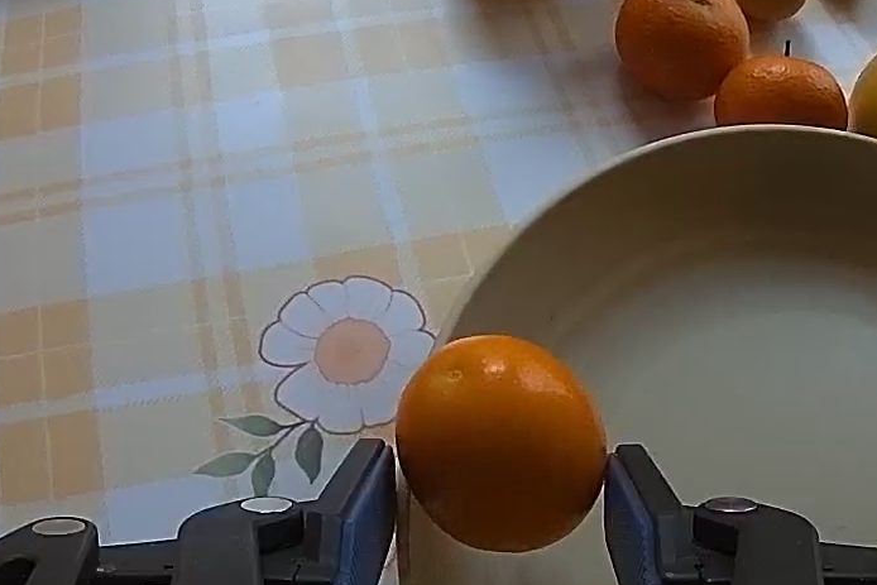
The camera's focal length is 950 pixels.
[request] Would you mind estimating how wide the orange located at [501, 444] is?
[reply] 3.5 centimetres.
[request] Which sits further from the lens, the orange located at [501, 444] or the plate located at [816, 324]?
[reply] The plate.
[request] how far between the plate located at [816, 324] and the orange located at [501, 444]
[reply] 12.0 centimetres.
